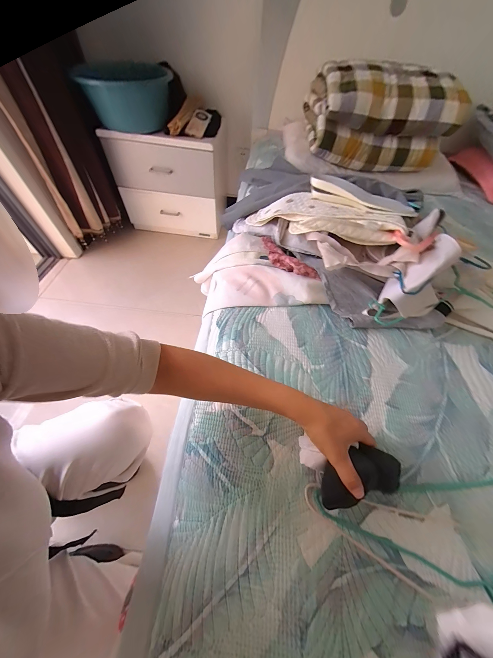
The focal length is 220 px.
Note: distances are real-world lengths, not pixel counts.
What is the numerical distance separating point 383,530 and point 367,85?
109.5 cm

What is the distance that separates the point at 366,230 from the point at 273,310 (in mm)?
245

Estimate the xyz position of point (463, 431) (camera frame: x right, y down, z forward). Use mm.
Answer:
(376, 177, 378)

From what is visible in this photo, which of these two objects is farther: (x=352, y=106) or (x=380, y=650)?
(x=352, y=106)

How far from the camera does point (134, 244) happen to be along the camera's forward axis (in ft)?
4.636

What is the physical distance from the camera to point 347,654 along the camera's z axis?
235 mm

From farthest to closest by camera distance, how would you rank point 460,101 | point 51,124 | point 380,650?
point 51,124 > point 460,101 > point 380,650

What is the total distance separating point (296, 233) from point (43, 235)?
4.638ft

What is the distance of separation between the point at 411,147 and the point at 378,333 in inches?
30.07

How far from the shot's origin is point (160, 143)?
105.2cm

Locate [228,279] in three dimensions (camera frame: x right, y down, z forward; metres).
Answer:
(-0.045, -0.126, 0.558)

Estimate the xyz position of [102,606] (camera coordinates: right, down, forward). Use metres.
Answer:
(-0.215, 0.414, 0.327)

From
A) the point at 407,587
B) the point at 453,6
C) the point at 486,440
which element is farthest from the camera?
the point at 453,6

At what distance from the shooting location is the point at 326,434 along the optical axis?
0.910 ft

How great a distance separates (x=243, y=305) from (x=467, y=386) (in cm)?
46.9

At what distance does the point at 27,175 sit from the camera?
100.4 centimetres

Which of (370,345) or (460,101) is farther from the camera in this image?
(460,101)

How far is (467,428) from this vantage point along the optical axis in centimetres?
38.1

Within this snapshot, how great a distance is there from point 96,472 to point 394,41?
1.691 m

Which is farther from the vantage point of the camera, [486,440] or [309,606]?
[486,440]

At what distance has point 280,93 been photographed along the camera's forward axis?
0.918 m

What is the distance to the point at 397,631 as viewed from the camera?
246 mm

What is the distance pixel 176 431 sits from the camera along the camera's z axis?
38.9 centimetres
